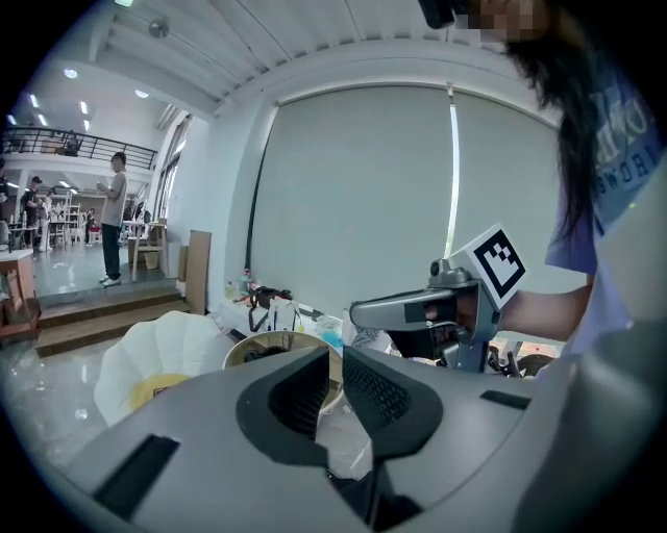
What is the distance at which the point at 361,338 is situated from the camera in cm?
90.0

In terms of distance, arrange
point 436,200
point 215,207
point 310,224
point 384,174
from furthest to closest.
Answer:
point 215,207 > point 310,224 > point 384,174 > point 436,200

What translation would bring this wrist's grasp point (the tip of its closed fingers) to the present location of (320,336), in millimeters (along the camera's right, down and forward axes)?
(-122, 435, 953)

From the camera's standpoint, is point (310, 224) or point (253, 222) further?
point (253, 222)

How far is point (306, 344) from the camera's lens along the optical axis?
3.354ft

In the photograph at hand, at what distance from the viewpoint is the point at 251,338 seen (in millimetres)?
822

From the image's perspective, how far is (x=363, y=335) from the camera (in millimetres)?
896

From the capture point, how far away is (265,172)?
1.354m

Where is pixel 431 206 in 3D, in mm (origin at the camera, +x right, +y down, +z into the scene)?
(608, -393, 882)

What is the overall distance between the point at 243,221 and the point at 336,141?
3.655 feet

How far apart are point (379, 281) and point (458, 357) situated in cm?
92.7

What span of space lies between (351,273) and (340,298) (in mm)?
212

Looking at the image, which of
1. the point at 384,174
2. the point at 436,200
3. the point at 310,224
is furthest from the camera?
the point at 310,224

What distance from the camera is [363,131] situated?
3.236 ft

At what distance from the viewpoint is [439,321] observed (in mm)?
139

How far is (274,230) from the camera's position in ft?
4.427

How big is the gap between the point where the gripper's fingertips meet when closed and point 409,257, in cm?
97.8

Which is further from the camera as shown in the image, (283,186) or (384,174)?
(283,186)

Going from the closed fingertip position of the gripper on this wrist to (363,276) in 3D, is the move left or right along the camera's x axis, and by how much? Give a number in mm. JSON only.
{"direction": "right", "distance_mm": 177}

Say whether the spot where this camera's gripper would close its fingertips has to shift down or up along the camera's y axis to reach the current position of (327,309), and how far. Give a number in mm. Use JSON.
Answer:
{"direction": "down", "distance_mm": 275}

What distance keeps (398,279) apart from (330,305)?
1.774 feet

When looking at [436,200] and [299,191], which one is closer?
[436,200]

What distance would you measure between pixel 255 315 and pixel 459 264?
139.7 centimetres

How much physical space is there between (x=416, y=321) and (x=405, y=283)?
0.925m

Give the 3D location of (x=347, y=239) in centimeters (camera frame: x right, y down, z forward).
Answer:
(7.8, -20.1, 110.8)

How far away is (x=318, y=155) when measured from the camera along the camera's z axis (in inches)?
44.75

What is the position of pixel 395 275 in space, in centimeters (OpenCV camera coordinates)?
(38.9, 4.8, 100.6)
